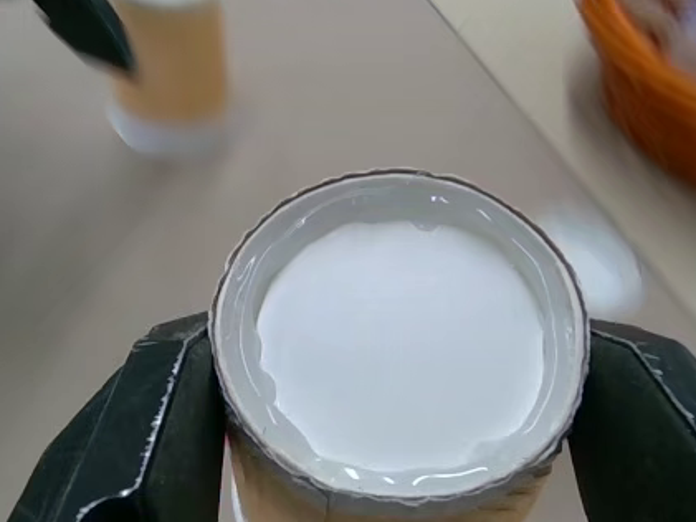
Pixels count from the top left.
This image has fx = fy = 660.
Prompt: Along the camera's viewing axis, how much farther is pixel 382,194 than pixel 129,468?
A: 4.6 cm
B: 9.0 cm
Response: A

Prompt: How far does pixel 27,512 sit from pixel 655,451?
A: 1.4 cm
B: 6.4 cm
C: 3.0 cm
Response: B

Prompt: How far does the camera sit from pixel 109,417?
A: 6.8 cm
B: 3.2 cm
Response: A

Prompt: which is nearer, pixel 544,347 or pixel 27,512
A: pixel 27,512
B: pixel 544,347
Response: A

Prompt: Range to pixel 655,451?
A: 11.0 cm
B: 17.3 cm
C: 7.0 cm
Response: C

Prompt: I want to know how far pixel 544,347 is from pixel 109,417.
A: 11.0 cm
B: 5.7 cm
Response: B

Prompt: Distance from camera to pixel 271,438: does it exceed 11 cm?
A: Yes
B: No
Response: B

